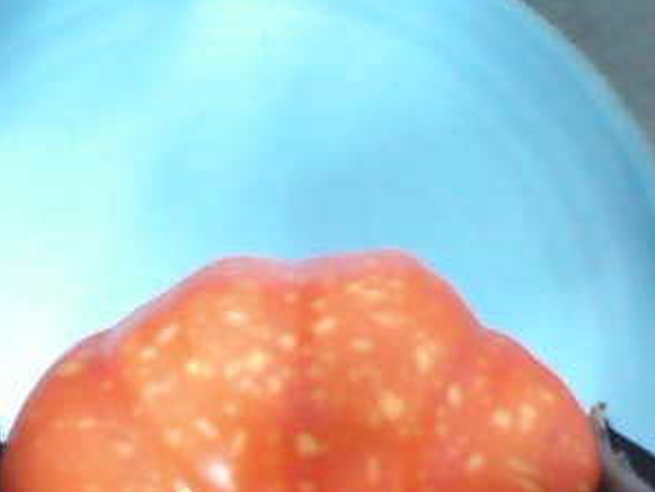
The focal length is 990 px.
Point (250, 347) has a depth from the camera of 10.4 cm.
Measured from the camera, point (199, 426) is 10.1 cm away.
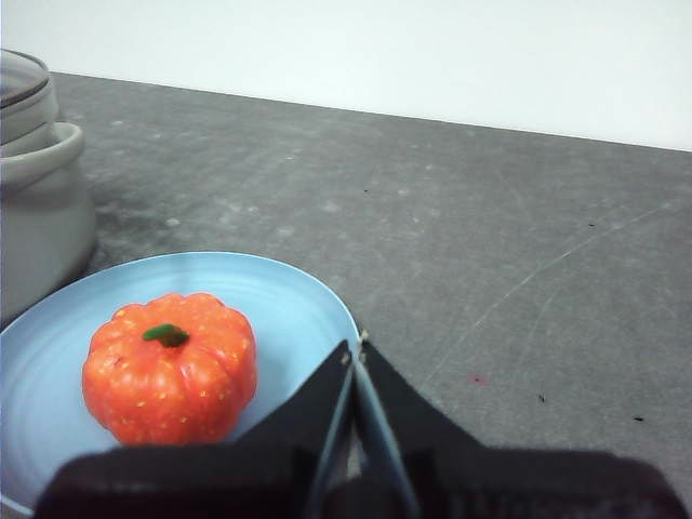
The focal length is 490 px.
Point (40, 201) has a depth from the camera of 27.4 cm.
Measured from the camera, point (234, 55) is 77.7 cm away.
